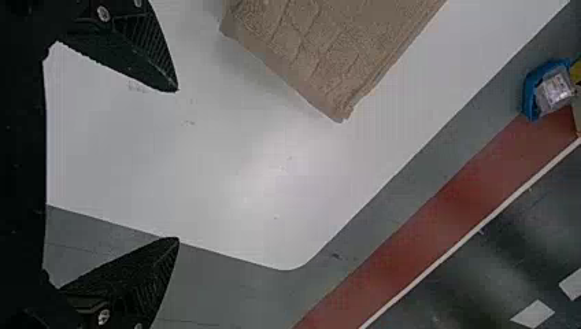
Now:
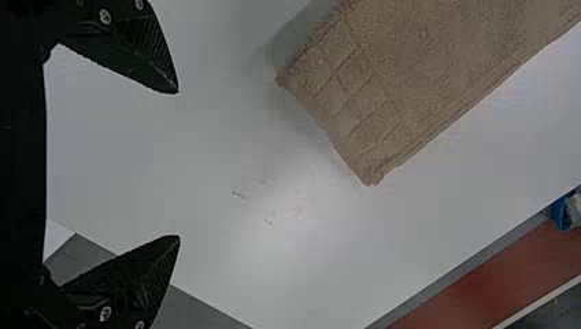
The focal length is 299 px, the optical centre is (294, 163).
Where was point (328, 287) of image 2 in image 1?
[285, 192]
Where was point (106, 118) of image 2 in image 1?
out of view
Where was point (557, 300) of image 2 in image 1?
[531, 190]
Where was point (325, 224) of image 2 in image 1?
[260, 115]
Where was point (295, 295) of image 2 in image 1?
[251, 208]
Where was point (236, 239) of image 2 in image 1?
[156, 149]
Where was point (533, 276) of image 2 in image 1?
[508, 172]
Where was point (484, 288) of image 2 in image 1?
[465, 192]
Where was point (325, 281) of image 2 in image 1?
[281, 186]
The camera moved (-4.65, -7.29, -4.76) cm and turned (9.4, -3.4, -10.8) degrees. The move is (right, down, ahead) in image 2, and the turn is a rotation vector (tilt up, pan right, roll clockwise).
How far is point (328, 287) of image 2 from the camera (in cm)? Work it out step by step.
Match in image 1: (285, 192)
Lens distortion: small
Without the rotation = (285, 192) rotated by (-9.4, 3.4, 10.8) degrees = (293, 242)
Shift in y = 242 - 287 = -45 px
Pixels from centre = 242 - 163 = 79 px
Depth = (focal length × move down - pixels from centre × move ahead) / shift = (299 × (-7.29) - 79 × (-4.76)) / (-45) = (-2179.71 - (-376.04)) / (-45) = -1803.67 / (-45) = 40.1 cm
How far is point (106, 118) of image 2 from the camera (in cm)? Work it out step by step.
Match in image 1: out of view, so can't triangulate
Depth ≈ 24.3 cm
